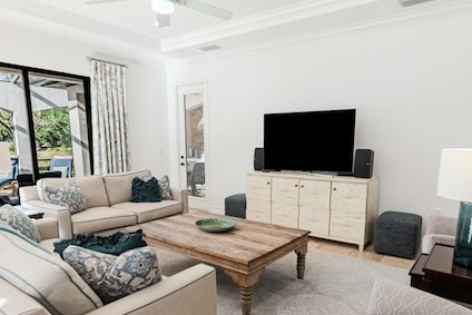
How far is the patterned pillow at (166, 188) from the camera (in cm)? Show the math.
Endpoints: (162, 175), (168, 200)
Actual span ≈ 33.8 cm
Span in pixels = sqrt((168 - 162)^2 + (200 - 175)^2) = 26 px
Focal length ≈ 330 px
Distance = focal length * actual span / span in pixels = 330 * 33.8 / 26 = 429.0 cm
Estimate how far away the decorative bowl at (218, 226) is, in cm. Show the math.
Endpoints: (195, 225), (235, 225)
Actual span ≈ 37.7 cm
Span in pixels = 235 - 195 = 40 px
Distance = focal length * actual span / span in pixels = 330 * 37.7 / 40 = 311.0 cm
